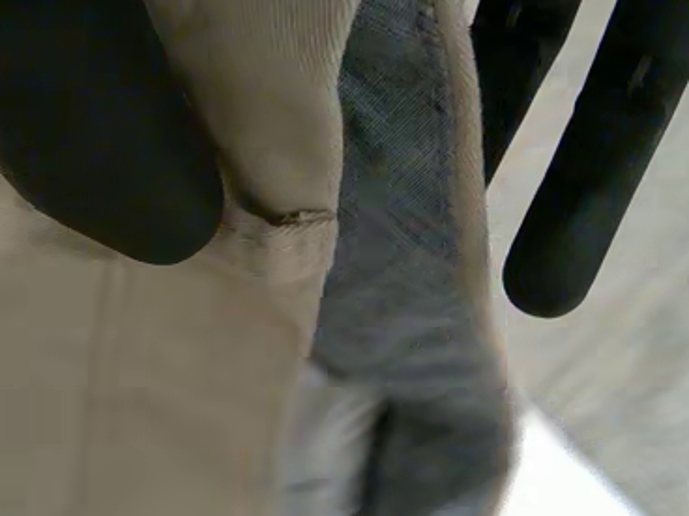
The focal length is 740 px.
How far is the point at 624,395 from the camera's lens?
0.53 meters

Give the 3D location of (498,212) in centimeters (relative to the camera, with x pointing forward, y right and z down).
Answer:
(58.8, 12.1, -3.6)

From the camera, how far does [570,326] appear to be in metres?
0.55

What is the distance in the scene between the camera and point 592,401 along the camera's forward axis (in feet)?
1.78

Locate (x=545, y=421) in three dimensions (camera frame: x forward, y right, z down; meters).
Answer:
(0.557, 0.152, 0.124)

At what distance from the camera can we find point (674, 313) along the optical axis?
1.705 feet

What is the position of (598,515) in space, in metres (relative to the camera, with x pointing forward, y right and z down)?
(0.471, 0.163, 0.166)

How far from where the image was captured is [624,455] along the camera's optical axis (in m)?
0.53

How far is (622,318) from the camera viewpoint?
537 mm

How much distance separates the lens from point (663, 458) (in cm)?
51.6

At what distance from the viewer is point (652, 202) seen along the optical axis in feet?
1.75

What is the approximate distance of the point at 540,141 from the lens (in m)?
0.57
